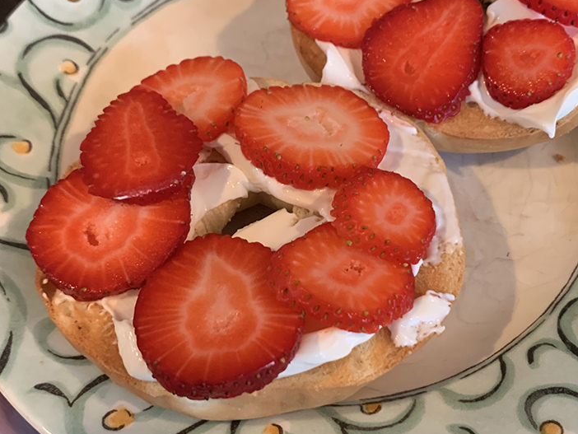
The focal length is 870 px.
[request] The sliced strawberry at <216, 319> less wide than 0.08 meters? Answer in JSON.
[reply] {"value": true}
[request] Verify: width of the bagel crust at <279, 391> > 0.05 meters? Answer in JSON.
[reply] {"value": true}
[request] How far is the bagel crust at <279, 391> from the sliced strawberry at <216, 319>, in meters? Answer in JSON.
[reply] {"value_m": 0.025}
